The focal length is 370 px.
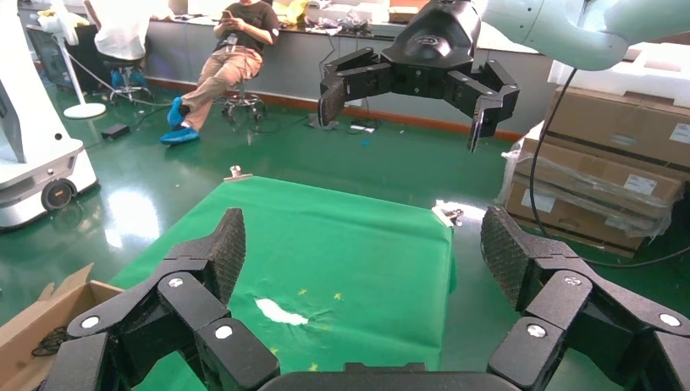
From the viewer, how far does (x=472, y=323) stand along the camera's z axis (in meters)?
1.563

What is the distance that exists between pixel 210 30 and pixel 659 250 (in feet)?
12.428

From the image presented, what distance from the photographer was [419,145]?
3.025 metres

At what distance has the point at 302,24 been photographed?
10.825ft

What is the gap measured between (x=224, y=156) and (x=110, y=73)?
1.927 metres

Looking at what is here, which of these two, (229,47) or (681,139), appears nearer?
(681,139)

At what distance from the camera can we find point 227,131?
3.147m

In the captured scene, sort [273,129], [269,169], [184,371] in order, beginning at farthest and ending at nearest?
[273,129] > [269,169] > [184,371]

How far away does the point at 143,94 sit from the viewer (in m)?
3.818

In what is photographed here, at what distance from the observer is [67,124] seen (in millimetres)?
3129

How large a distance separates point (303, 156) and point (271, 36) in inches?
44.99

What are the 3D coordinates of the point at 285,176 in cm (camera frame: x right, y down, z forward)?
(-41.0, -13.2, 255.1)

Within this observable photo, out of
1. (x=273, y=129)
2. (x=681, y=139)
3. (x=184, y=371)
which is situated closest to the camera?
(x=184, y=371)

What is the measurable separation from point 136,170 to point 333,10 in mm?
2054

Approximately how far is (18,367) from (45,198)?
1.959 metres

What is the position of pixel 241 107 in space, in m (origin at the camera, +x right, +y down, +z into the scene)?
(-1.023, -0.877, 3.643)

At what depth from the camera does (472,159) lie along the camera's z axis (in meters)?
2.833

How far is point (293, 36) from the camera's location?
3344 mm

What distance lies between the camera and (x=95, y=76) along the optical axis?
11.570 ft

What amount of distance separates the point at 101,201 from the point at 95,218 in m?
0.188

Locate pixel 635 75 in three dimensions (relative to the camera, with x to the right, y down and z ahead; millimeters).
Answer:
(1287, -531, 1633)

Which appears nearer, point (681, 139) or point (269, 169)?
point (681, 139)

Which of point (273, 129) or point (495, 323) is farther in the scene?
point (273, 129)
